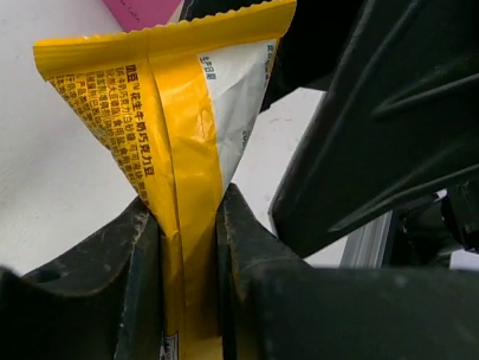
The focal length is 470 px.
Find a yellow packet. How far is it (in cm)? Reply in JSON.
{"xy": [168, 95], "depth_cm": 11.2}
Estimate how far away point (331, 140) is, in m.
0.098
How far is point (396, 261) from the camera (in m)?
0.536
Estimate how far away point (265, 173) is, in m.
0.486
